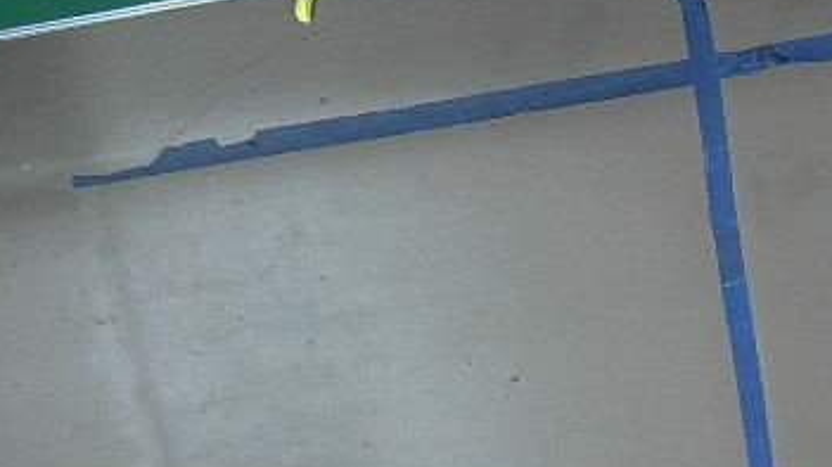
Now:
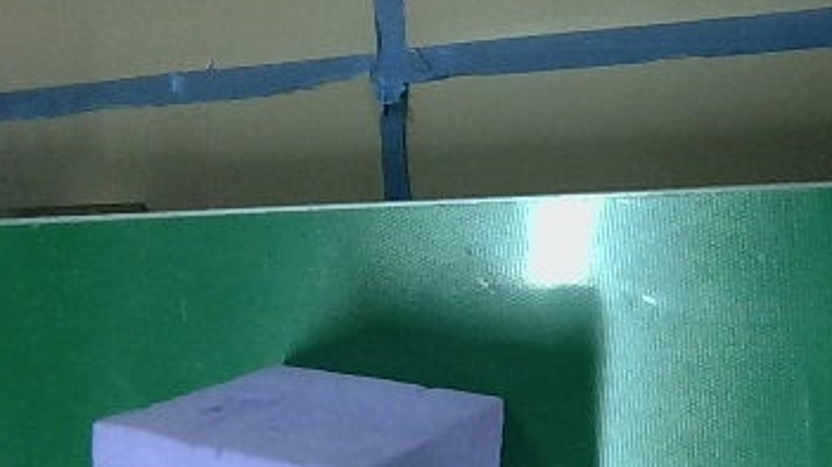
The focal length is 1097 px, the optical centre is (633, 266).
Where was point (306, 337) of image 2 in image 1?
out of view
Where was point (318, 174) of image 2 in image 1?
out of view
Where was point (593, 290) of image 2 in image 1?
out of view
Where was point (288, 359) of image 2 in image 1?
out of view
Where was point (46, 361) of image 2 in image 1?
out of view
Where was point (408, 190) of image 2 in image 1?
out of view
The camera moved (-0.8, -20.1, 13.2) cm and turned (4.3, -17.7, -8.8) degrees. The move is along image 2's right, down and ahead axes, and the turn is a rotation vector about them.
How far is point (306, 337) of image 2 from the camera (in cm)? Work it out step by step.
Match in image 1: out of view, so can't triangulate
Estimated depth ≈ 26.0 cm
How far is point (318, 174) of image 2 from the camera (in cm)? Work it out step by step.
Match in image 1: out of view, so can't triangulate
Estimated depth ≈ 33.6 cm
